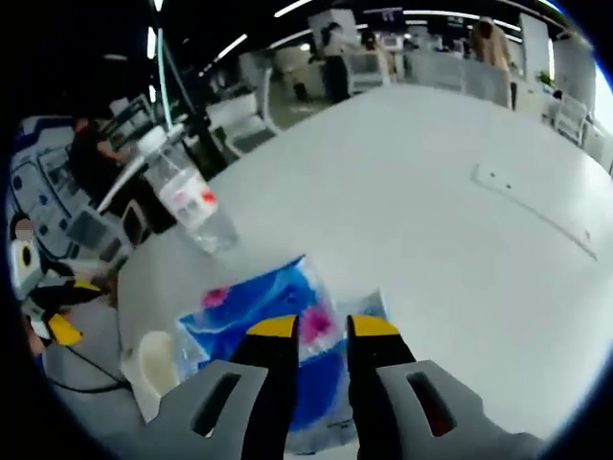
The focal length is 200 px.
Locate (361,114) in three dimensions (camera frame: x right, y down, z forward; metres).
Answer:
(0.116, -0.283, 0.457)

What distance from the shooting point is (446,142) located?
0.297m

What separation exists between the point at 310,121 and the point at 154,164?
0.435 m

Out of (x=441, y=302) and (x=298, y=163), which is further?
(x=298, y=163)

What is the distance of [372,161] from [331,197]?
10.0 cm

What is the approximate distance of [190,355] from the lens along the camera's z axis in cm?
13.5

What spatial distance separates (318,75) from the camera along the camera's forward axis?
2.976 m

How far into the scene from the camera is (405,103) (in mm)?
469

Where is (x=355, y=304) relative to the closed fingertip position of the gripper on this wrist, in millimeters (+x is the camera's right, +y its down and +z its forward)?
(22, 12, 34)

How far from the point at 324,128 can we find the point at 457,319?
44.3 cm

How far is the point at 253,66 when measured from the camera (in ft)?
10.134

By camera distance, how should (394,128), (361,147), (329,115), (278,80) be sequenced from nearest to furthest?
1. (361,147)
2. (394,128)
3. (329,115)
4. (278,80)

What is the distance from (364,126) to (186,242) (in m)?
0.414

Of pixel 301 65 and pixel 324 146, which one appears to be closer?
pixel 324 146

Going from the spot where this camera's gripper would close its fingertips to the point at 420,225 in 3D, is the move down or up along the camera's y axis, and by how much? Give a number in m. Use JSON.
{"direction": "up", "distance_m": 0.055}

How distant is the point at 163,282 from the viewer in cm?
23.9

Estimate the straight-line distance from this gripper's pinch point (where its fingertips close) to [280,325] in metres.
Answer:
0.047

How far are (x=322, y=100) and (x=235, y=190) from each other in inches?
145.50

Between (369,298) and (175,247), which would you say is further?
(175,247)

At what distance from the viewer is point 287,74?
3.140m

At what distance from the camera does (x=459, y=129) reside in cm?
32.2

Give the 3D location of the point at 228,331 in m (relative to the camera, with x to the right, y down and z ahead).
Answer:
(-0.070, 0.084, 0.135)

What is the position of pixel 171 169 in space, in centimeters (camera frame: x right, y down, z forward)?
(-14.3, -5.6, 16.0)

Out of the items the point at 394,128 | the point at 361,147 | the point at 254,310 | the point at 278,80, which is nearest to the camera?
the point at 254,310

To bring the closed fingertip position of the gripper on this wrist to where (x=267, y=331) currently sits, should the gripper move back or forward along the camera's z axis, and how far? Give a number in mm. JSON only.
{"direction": "back", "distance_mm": 43}

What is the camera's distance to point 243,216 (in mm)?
288

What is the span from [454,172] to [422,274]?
17.7 cm
